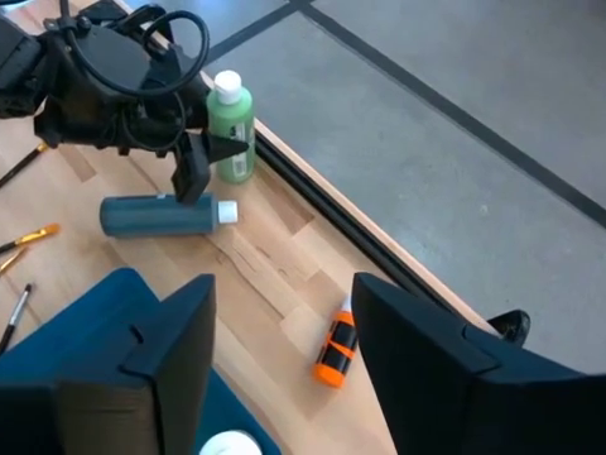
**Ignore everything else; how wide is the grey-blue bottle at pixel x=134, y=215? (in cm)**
4.7 centimeters, roughly.

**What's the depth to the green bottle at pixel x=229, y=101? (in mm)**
It's about 433 millimeters away.

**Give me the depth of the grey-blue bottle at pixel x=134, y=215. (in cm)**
It's about 48.5 centimeters away.

